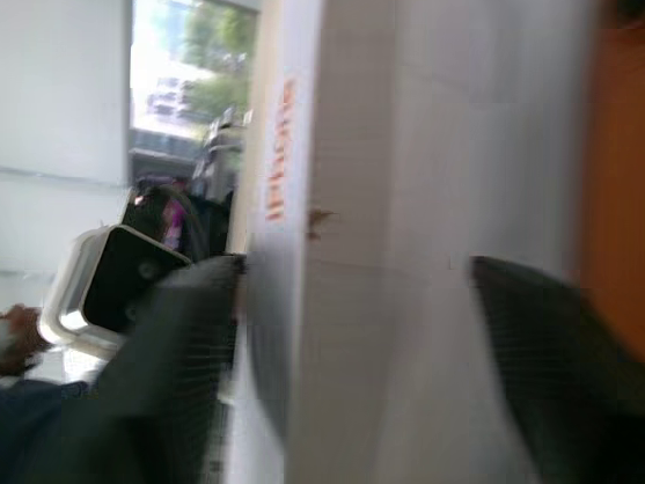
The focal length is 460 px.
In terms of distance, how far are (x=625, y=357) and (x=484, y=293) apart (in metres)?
0.035

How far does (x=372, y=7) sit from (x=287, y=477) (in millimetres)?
98

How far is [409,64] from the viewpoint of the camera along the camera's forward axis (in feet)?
0.343

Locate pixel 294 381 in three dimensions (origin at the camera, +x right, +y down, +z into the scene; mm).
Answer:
(-5, 25, 82)

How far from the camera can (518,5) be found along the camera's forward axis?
0.411ft

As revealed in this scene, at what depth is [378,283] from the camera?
0.095m

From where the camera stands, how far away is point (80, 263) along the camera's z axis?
0.577ft

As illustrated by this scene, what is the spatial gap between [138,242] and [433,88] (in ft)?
0.443

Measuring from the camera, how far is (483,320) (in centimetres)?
10.1

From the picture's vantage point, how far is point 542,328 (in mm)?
74

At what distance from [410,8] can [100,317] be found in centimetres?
14.6

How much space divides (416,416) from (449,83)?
7.8 cm

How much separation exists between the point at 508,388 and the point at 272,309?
0.047 m

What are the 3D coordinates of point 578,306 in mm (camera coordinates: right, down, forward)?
(41, 10, 74)

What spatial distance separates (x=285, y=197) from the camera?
0.314 feet

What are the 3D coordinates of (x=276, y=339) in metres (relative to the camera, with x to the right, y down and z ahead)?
(-0.009, 0.019, 0.091)

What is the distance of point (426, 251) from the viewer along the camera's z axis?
104mm

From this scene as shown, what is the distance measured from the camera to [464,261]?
0.359 feet
